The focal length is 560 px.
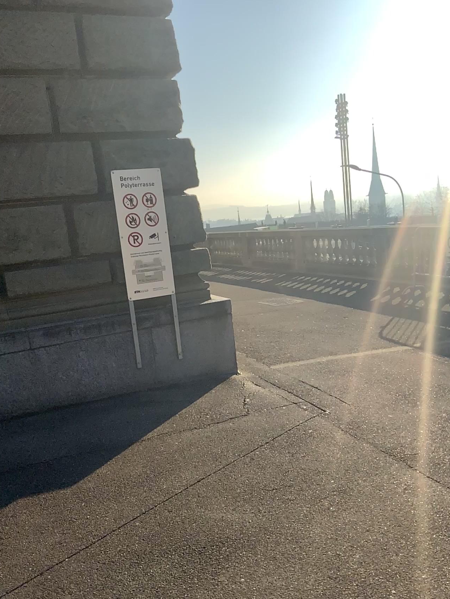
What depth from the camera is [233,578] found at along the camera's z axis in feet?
7.78

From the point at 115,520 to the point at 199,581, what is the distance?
69 cm

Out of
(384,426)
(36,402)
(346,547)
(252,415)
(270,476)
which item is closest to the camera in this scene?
(346,547)

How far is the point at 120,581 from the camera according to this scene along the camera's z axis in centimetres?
241

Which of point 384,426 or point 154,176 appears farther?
point 154,176

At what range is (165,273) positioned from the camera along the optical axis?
489cm

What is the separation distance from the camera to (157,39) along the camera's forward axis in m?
4.85

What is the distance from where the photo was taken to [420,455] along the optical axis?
3.20 metres

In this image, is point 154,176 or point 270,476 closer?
point 270,476

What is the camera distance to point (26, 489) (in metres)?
3.28

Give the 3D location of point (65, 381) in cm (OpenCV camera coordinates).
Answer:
(-133, 69, 470)

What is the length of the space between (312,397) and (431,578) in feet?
7.63

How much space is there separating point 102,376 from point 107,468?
4.83 feet

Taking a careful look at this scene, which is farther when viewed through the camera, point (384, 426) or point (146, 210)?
point (146, 210)

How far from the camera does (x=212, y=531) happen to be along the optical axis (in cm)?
273

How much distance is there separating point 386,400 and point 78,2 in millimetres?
4056

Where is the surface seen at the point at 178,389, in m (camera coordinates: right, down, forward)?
(-0.41, 0.79, 4.93)

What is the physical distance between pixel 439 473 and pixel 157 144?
11.4 ft

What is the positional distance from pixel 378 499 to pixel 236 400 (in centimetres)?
184

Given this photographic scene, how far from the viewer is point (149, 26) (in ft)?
15.8

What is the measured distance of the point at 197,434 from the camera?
3928 millimetres

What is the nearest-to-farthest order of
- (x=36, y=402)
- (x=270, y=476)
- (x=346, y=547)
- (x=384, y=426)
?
(x=346, y=547) → (x=270, y=476) → (x=384, y=426) → (x=36, y=402)

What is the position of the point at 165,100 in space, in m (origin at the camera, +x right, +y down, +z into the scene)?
(-0.53, -1.77, 4.95)
